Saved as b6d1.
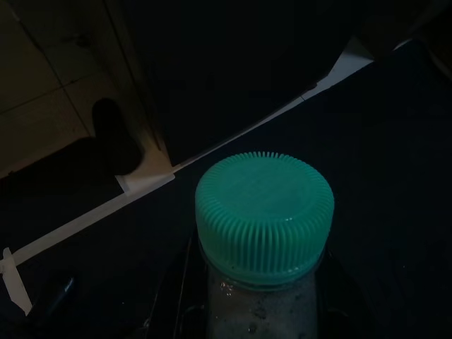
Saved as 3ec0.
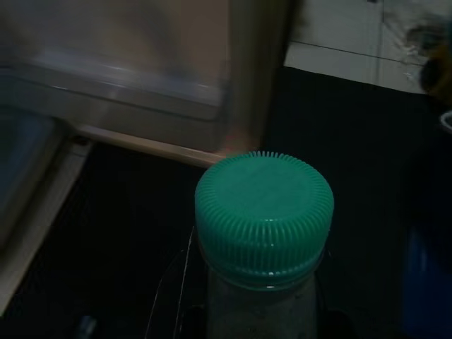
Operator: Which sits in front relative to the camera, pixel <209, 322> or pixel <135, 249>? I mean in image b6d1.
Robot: pixel <209, 322>
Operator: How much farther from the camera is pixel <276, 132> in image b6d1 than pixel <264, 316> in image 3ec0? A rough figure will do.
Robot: 56 cm
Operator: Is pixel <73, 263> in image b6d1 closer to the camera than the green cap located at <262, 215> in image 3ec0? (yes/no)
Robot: no
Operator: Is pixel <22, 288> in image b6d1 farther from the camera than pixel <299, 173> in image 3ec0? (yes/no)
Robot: yes
